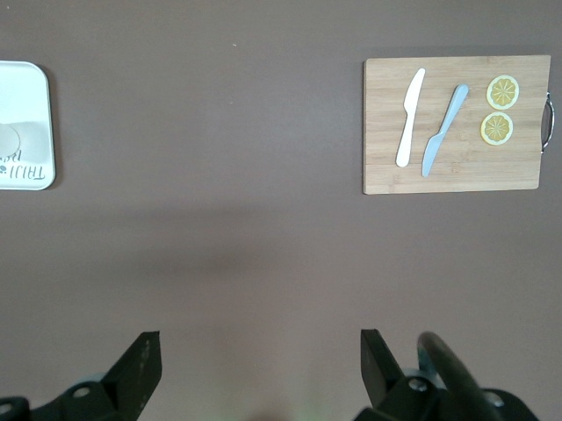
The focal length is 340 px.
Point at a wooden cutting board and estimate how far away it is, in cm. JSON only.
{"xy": [469, 164], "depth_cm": 62.8}
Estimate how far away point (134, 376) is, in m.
0.123
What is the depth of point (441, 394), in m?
0.099
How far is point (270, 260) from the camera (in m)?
0.654
